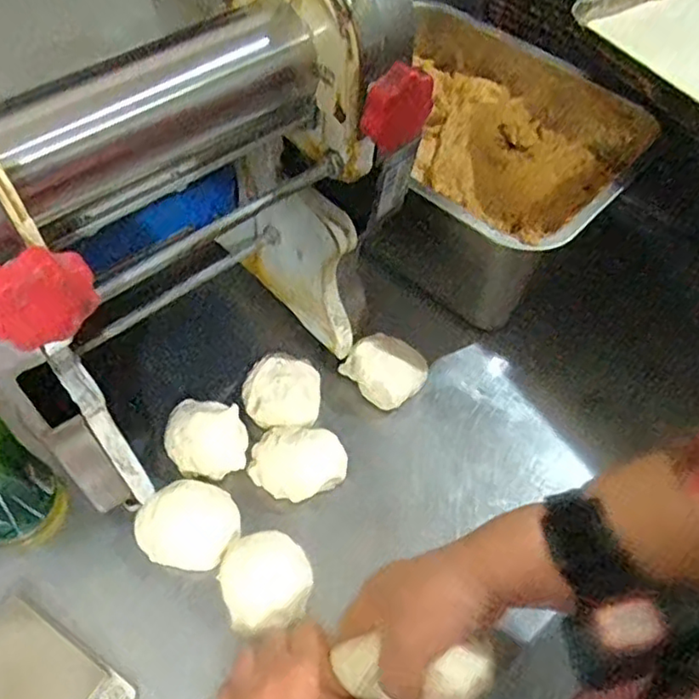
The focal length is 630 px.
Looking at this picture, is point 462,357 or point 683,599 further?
point 462,357

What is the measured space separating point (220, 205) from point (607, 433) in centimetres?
42.9

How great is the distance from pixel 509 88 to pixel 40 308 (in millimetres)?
597

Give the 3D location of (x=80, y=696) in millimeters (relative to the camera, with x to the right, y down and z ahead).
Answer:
(-185, 239, 436)

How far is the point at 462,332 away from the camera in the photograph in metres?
0.662

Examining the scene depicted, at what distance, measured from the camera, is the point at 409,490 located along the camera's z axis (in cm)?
55.4

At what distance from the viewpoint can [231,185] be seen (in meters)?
0.521

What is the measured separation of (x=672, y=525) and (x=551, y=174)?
0.435 m

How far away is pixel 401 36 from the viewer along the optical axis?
1.142 ft

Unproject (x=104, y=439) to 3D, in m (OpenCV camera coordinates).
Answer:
(-0.177, 0.065, 0.458)

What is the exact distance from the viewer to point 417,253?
0.652 metres

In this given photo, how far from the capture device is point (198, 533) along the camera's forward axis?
1.642 ft

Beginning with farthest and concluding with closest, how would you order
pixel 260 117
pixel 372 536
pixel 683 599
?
pixel 372 536 → pixel 260 117 → pixel 683 599

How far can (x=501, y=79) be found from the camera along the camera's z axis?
2.299 feet

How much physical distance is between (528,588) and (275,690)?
0.168 m

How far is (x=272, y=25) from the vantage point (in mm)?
361

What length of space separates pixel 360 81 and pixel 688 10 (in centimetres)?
50.2

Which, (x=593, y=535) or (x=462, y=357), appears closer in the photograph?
(x=593, y=535)

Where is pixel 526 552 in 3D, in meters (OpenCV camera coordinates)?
(0.099, 0.113, 0.354)

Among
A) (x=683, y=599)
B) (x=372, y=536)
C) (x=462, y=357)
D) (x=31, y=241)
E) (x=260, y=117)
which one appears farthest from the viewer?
(x=462, y=357)

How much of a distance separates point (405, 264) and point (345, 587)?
322 mm

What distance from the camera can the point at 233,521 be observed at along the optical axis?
509mm

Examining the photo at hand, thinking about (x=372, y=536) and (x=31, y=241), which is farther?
(x=372, y=536)
